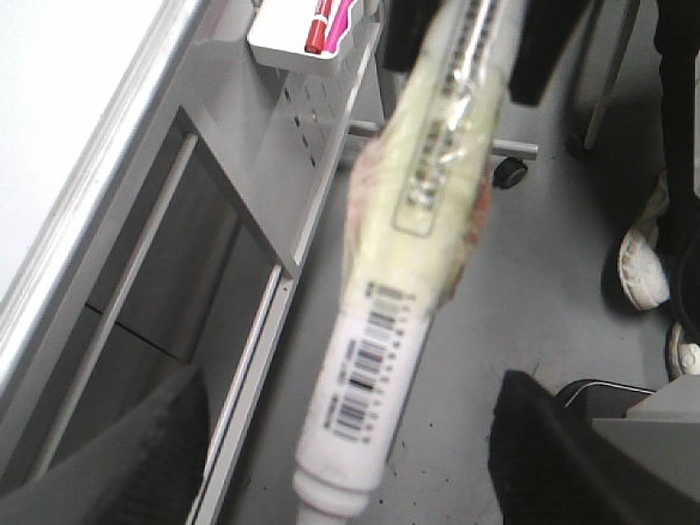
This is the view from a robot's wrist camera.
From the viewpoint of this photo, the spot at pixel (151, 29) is 345 millimetres away.
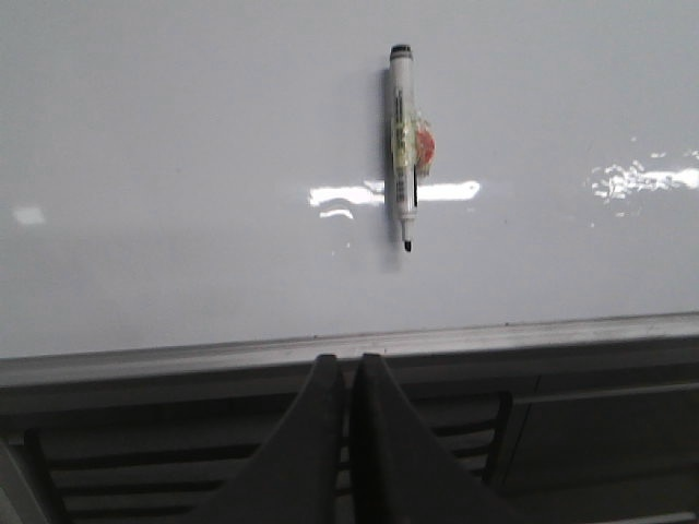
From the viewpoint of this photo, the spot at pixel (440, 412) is 474 millimetres away.
